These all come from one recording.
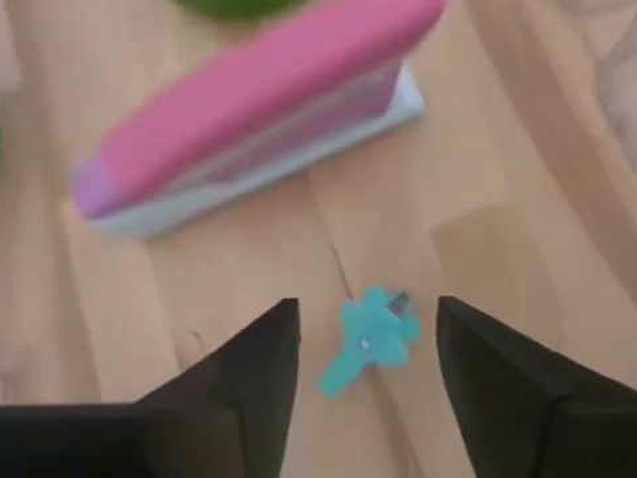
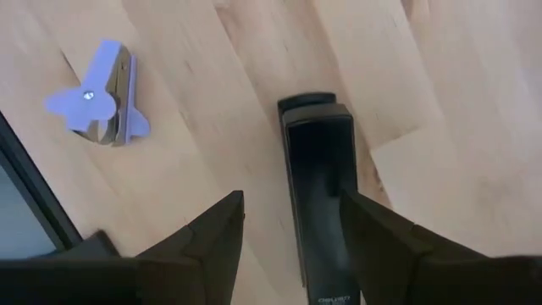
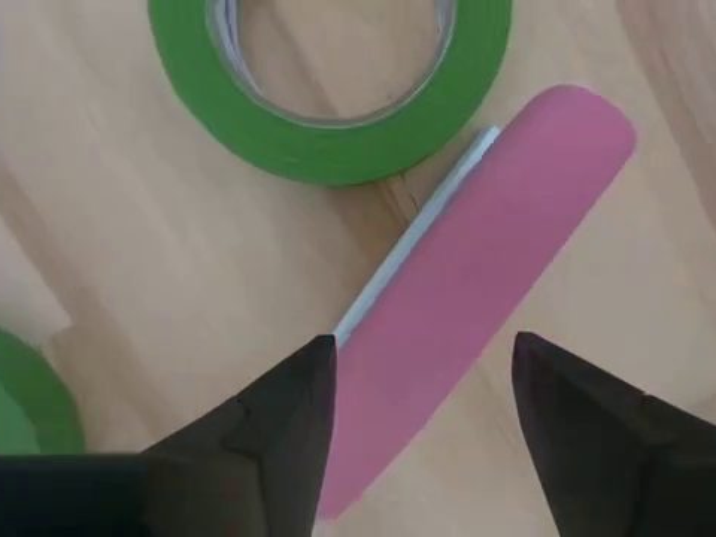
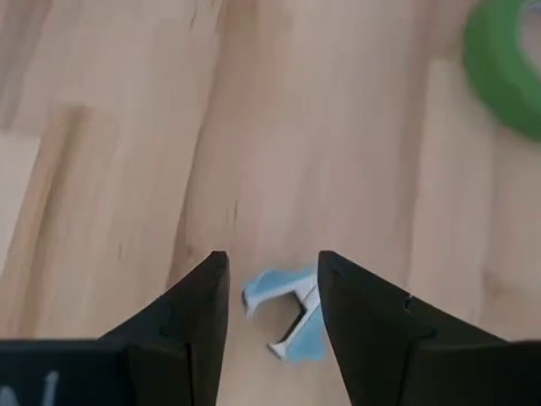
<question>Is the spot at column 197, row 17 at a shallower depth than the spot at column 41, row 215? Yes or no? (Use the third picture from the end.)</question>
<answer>Yes.</answer>
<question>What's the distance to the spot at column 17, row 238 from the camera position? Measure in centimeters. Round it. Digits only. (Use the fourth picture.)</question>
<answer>20</answer>
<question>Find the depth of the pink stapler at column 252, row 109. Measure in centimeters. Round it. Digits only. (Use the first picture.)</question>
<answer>16</answer>
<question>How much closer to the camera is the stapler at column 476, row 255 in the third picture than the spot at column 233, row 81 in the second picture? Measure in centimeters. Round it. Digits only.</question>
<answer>5</answer>
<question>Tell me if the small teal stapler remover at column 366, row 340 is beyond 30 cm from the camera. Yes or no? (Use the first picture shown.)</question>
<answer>No.</answer>
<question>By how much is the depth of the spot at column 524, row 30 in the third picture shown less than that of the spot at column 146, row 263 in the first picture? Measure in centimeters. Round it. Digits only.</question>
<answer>5</answer>
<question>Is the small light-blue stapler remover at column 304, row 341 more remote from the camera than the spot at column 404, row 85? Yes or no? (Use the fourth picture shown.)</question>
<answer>No.</answer>
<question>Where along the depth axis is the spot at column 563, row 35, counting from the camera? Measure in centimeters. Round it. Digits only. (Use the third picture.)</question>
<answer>18</answer>
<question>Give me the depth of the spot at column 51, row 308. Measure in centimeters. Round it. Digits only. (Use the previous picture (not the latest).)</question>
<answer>21</answer>
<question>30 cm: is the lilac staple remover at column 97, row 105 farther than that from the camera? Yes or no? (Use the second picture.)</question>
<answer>No.</answer>
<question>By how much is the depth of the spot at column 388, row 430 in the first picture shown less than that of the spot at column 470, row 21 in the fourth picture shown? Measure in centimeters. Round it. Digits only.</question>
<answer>4</answer>
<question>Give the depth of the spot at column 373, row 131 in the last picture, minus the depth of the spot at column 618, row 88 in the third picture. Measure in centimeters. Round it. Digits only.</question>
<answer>5</answer>
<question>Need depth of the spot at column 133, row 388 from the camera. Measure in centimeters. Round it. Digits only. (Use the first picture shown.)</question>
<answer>22</answer>
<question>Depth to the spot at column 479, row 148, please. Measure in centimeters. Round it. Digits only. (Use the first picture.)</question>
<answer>23</answer>
